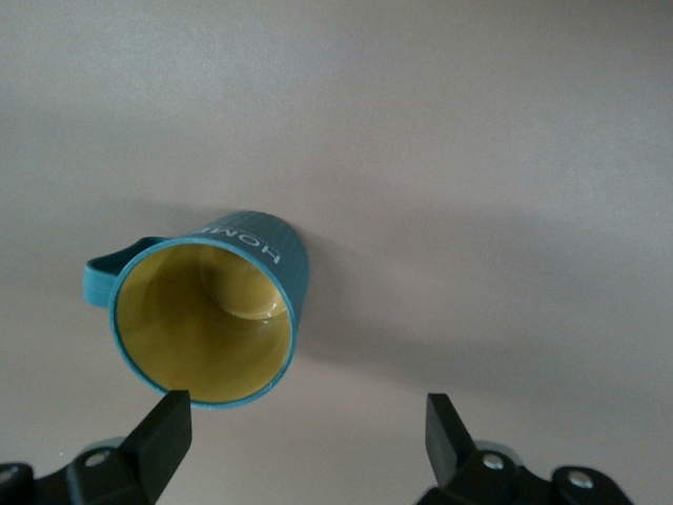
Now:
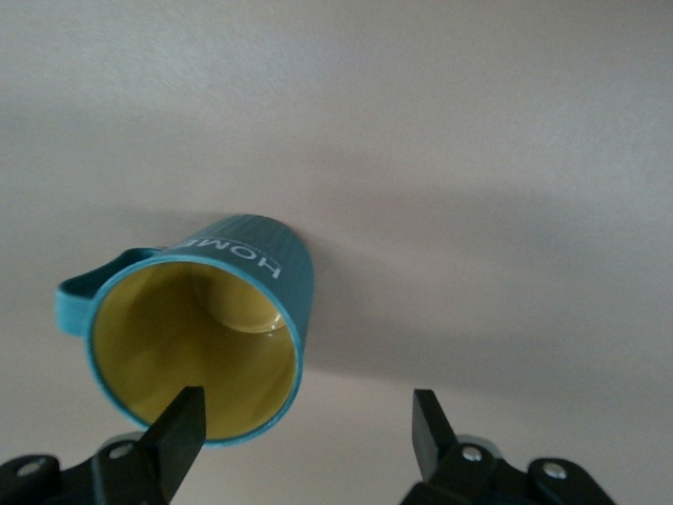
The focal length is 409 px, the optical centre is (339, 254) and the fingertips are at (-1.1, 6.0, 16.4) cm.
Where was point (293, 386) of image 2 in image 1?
[286, 360]
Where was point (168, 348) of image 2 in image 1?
[177, 325]
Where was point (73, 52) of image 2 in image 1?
[104, 61]
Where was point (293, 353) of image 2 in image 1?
[288, 333]
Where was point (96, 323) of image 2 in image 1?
[119, 296]
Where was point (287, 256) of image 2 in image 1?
[286, 246]
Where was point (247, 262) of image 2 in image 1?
[252, 248]
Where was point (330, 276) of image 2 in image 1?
[324, 270]
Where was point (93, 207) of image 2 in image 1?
[113, 199]
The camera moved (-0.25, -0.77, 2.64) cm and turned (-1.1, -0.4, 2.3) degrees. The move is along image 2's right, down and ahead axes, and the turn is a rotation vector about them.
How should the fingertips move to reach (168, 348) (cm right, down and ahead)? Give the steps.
Match in image 1: (177, 325)
Lens distortion: small
With the camera's turn undone = (177, 325) rotated by (1.1, 0.4, -2.3) degrees = (184, 323)
Shift in y = 323 − 348 = -25 px
Pixels from centre = 323 − 254 = 69 px
Depth = (focal length × move down − pixels from centre × move ahead) / shift = (409 × (-0.77) − 69 × 2.64) / (-25) = (-314.93 − 182.16) / (-25) = -497.09 / (-25) = 19.9 cm
Right of the camera = (x − centre x) × depth / focal length = (168 − 339) × 19.9 / 409 = -8.3 cm
Down from the camera = (y − centre y) × depth / focal length = (348 − 254) × 19.9 / 409 = 4.6 cm
Offset = (right, down, depth) − fingertips = (-8.3, 4.6, 19.9) − (-1.1, 6.0, 16.4) = (-7.2, -1.4, 3.5) cm
Would the fingertips close on that exact spot? no
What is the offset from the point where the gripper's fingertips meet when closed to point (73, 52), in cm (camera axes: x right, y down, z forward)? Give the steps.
Match in image 1: (104, 61)
Lens distortion: small
With the camera's turn undone = (104, 61) rotated by (1.1, 0.4, -2.3) degrees = (98, 62)
Shift in x = 98 − 73 = 25 px
Pixels from centre = 98 − 339 = -241 px
Depth = (focal length × move right − pixels from centre × move ahead) / shift = (409 × (-0.25) − (-241) × 2.64) / 25 = (-102.25 − (-636.24)) / 25 = 533.99 / 25 = 21.4 cm
Right of the camera ≈ -14.1 cm
Down from the camera ≈ -10.7 cm
Offset = (right, down, depth) − fingertips = (-14.1, -10.7, 21.4) − (-1.1, 6.0, 16.4) = (-13.0, -16.7, 5.0) cm
Would the fingertips close on that exact spot? no
